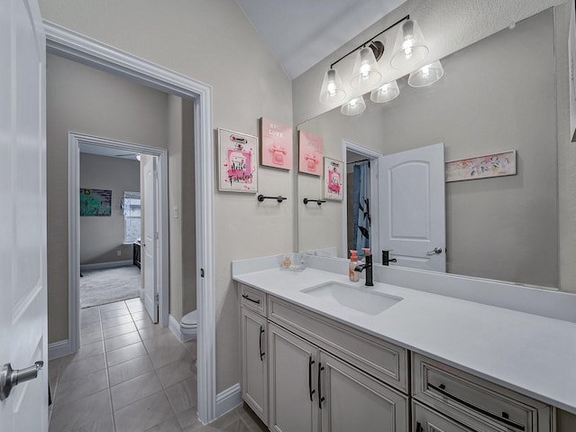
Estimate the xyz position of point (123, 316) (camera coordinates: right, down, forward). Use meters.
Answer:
(-2.14, 1.30, 3.13)

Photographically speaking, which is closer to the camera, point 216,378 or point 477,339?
point 477,339

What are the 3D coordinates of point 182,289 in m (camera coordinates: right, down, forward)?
(-1.11, 0.76, 2.53)

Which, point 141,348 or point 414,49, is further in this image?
point 141,348

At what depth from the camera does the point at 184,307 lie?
254 cm

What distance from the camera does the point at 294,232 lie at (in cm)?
205

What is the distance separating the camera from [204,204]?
1.52 m

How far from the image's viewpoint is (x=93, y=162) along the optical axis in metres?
5.70

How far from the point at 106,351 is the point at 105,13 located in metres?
2.72

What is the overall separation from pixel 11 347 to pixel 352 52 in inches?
81.3

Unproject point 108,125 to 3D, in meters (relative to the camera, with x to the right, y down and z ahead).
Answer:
(-1.88, -0.95, 2.53)

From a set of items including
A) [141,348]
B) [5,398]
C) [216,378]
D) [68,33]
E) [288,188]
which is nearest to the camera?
[5,398]

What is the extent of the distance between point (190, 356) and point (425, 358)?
218cm

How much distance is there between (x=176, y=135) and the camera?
2.60 meters

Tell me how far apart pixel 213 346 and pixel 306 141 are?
164cm

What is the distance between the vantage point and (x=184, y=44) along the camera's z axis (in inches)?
57.4

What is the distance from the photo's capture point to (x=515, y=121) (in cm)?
103

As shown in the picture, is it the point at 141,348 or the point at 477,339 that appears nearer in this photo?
the point at 477,339

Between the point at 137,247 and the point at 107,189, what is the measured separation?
1.58m

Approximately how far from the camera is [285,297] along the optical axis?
1230mm

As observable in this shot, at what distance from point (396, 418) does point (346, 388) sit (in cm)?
20

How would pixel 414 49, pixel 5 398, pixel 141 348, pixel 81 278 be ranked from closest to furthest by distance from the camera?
pixel 5 398, pixel 414 49, pixel 141 348, pixel 81 278

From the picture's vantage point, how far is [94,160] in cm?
571
